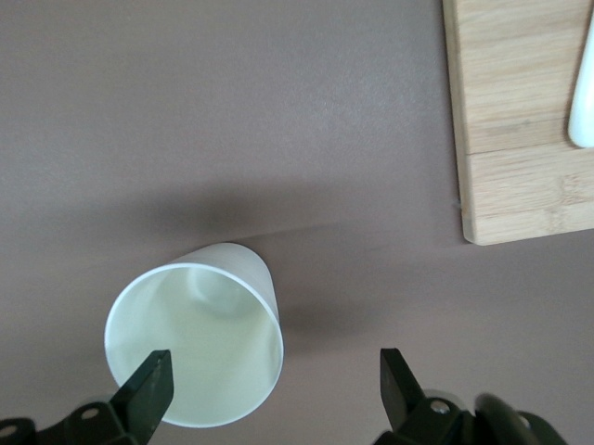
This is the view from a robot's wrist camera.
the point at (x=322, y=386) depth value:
23.8 centimeters
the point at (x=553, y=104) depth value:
19.5 centimeters
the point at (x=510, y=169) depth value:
20.1 centimeters
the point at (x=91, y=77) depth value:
20.4 centimeters
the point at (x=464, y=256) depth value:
22.5 centimeters
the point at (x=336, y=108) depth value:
20.9 centimeters
